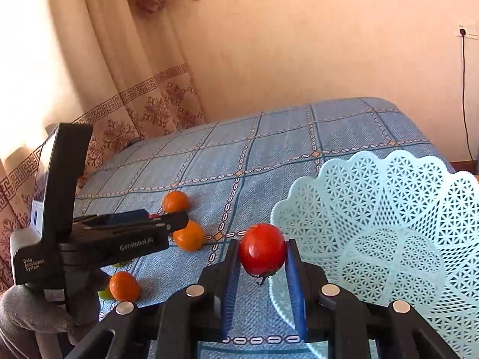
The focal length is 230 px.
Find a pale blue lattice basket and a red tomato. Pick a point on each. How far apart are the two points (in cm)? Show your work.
Pale blue lattice basket: pixel (395, 242), depth ≈ 19.3 cm
Red tomato: pixel (263, 249), depth ≈ 10.9 cm
Offset in the image plane ≈ 13.0 cm
Depth offset = 19.3 − 10.9 = 8.4 cm
Total distance = √(offset in the image plane² + depth offset²) = √(13.0² + 8.4²) = 15.5 cm
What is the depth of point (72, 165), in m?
0.12
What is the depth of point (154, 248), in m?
0.16
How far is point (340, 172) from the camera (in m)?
0.23
